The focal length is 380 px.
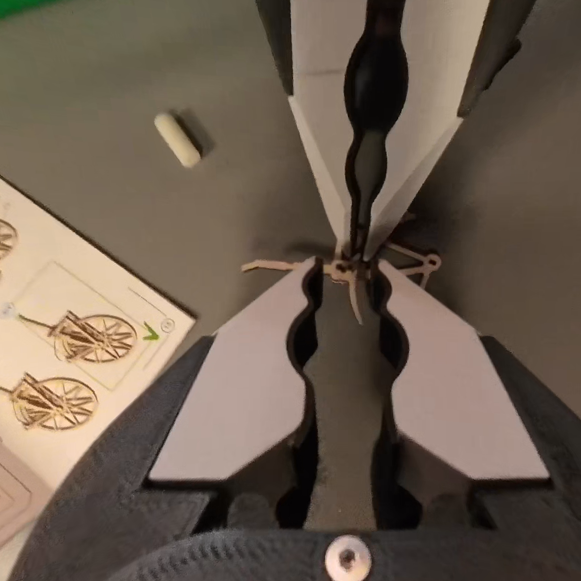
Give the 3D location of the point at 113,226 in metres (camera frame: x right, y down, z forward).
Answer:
(-0.082, -0.030, 0.201)

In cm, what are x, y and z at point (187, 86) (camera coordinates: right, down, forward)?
(-5.1, -10.6, 21.3)

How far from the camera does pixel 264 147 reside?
195 mm

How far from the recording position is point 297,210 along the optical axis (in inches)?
7.22

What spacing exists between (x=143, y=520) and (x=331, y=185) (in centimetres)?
11.9

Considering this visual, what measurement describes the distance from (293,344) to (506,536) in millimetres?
59

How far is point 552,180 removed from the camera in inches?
6.32

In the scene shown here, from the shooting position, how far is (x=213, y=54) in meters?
0.215

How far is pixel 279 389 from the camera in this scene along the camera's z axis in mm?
81

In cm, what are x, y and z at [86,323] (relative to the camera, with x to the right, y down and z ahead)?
(-8.9, 1.5, 19.0)

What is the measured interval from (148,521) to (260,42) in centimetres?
22.5

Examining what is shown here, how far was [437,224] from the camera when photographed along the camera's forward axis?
16.7cm

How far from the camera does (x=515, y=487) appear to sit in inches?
2.24

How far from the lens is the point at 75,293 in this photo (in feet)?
0.639

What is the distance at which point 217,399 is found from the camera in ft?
0.266

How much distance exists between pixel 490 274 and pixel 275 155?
0.385ft

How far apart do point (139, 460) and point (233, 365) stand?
26 millimetres
